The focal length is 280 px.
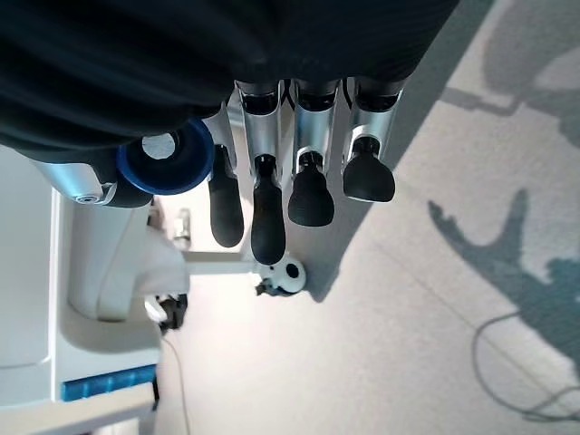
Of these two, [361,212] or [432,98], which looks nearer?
[432,98]

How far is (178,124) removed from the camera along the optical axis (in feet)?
0.216

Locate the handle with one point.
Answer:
[166, 159]

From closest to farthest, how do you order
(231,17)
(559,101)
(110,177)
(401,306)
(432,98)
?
(231,17), (110,177), (559,101), (432,98), (401,306)

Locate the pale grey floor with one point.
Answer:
(436,344)

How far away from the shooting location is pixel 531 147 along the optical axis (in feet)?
1.232

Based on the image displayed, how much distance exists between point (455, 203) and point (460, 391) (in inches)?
12.16

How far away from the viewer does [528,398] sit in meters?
0.408

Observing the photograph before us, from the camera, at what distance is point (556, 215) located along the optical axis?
380 millimetres

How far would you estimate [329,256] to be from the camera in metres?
0.639

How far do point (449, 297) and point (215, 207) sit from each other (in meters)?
0.487

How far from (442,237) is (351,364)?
1.094ft

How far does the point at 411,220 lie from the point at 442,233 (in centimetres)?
5.1

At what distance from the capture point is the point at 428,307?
50.3 centimetres

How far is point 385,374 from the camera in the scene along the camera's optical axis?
56.5 centimetres

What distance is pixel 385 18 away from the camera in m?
0.064

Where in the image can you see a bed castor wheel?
(287, 271)

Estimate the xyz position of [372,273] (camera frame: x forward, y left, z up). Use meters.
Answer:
(0.562, -0.189, -0.082)

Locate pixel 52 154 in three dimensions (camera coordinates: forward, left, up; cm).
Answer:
(7.3, 5.6, 1.9)

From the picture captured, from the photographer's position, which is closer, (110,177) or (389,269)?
(110,177)
